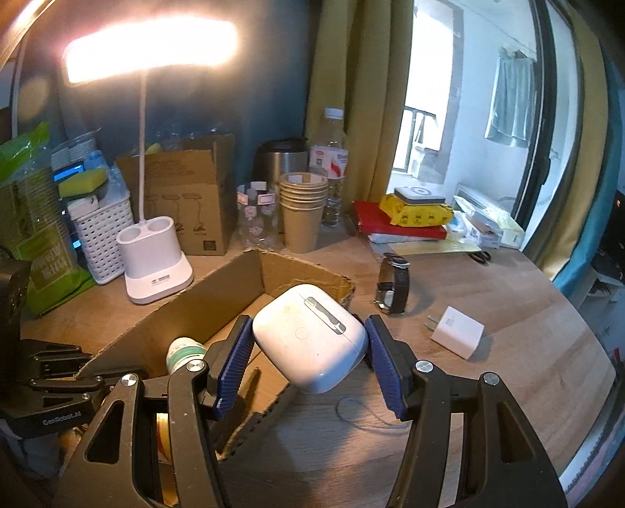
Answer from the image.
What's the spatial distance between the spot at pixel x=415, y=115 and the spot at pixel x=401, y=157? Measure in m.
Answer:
Roughly 0.449 m.
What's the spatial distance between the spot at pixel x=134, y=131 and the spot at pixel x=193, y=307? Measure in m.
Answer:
Roughly 0.379 m.
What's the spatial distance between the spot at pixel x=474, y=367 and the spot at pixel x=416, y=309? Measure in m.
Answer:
Roughly 0.111 m.
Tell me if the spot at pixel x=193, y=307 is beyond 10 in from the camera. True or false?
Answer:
False.
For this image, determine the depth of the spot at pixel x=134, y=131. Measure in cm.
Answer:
Around 32.4 cm.
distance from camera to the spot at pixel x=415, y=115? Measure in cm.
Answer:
The spot at pixel x=415, y=115 sits about 179.0 cm away.
